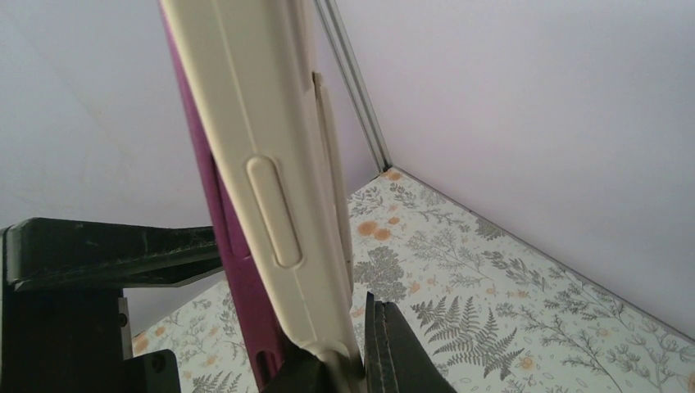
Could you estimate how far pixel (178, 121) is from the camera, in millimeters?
about 622 mm

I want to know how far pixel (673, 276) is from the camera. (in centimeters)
about 35.7 cm

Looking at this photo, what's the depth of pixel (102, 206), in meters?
about 0.623 m

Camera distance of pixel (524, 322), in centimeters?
about 45.0 cm

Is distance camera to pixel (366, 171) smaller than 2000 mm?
yes

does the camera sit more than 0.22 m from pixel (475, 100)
yes

